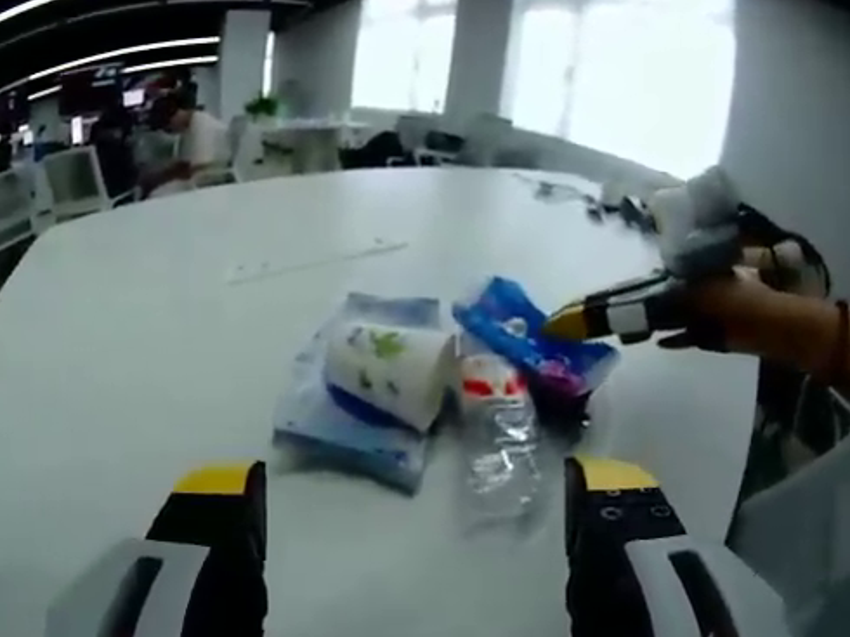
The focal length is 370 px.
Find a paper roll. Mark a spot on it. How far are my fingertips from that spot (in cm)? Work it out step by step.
Where the fingertips would meet: at (397, 450), depth ~ 12.4 cm
Paper roll: at (392, 367), depth ~ 24.4 cm
Ahead = object depth - fingertip depth = 24.4 - 12.4 = 12.0 cm
Right of the fingertips ~ -0.5 cm
Down from the fingertips ~ -1.1 cm
Straight-line distance = sqrt(ahead**2 + right**2 + down**2) = sqrt(12.0**2 + (-0.5)**2 + (-1.1)**2) = 12.1 cm
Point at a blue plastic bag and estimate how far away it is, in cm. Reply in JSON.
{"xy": [566, 367], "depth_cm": 26.1}
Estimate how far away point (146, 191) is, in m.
1.739
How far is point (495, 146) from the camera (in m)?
2.055
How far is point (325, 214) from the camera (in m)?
0.701
